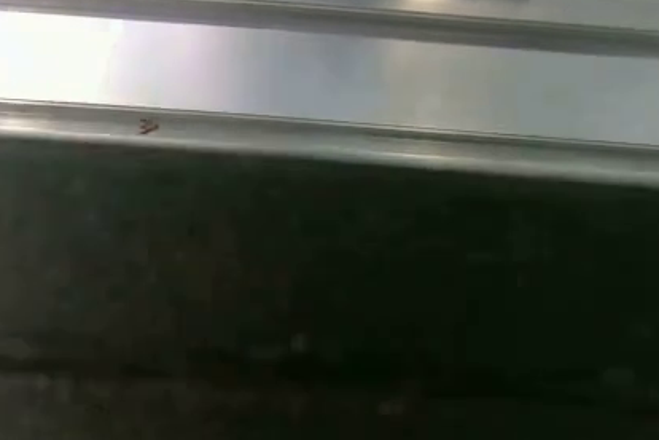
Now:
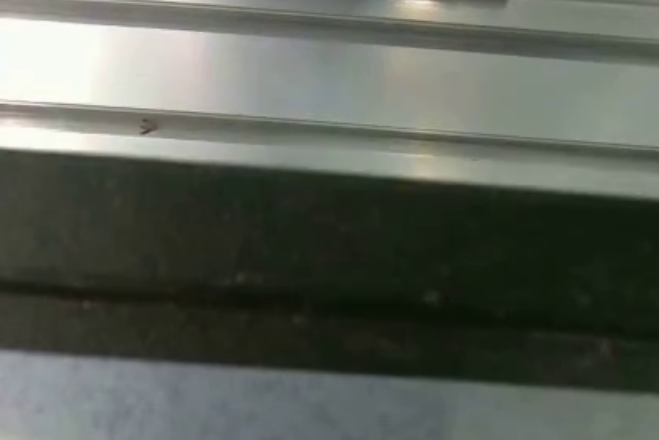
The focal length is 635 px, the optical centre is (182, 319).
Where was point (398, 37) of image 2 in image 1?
[415, 31]
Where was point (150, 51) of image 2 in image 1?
[150, 46]
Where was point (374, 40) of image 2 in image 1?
[389, 34]
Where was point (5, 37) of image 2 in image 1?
out of view
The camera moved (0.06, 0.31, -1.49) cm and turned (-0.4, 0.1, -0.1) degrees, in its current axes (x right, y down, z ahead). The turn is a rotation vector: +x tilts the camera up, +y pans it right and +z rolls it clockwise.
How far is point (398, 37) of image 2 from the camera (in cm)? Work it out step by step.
Match in image 1: (415, 31)
Lens distortion: small
With the camera's turn undone = (415, 31) rotated by (0.4, -0.1, 0.1) degrees = (415, 26)
Parallax in x = 415 − 398 = 17 px
Pixels from centre = 415 − 182 = 233 px
Depth = (focal length × move right − pixels from centre × move ahead) ÷ parallax = (635 × 0.06 − 233 × (-1.49)) ÷ 17 = (38.1 − (-347.17)) ÷ 17 = 385.27 ÷ 17 = 22.7 cm
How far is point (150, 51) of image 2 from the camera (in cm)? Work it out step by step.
Match in image 1: (150, 46)
Lens distortion: small
With the camera's turn undone = (150, 46) rotated by (0.4, -0.1, 0.1) degrees = (149, 41)
Parallax in y = 41 − 51 = -10 px
Pixels from centre = 41 − 319 = -278 px
Depth = (focal length × move down − pixels from centre × move ahead) ÷ parallax = (635 × 0.31 − (-278) × (-1.49)) ÷ (-10) = (196.85 − 414.22) ÷ (-10) = -217.37 ÷ (-10) = 21.7 cm
